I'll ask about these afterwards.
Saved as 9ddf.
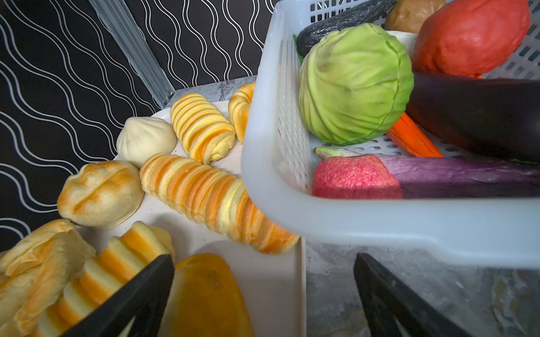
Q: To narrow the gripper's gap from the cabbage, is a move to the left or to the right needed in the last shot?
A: right
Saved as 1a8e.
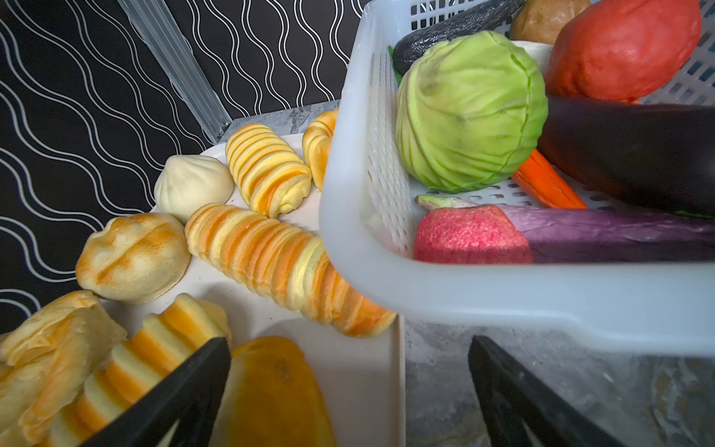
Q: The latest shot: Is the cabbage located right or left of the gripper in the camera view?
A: right
